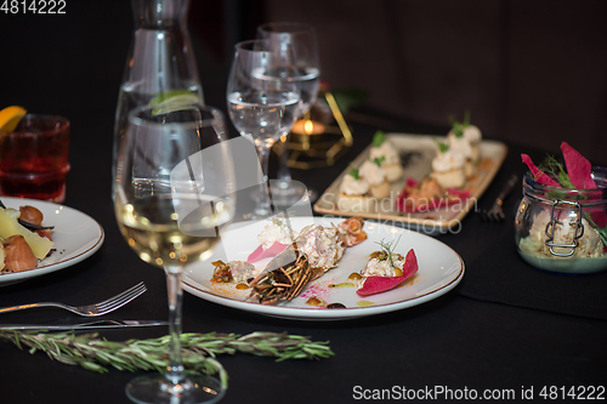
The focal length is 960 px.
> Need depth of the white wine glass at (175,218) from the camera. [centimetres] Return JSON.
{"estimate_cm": 65.3}
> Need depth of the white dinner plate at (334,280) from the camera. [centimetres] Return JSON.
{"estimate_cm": 86.8}
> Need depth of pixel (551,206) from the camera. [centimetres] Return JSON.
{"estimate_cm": 88.6}
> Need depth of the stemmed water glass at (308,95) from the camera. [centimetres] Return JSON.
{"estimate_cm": 116.8}
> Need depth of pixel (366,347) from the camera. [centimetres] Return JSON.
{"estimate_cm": 76.9}
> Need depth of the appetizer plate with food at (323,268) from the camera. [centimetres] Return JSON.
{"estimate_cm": 87.6}
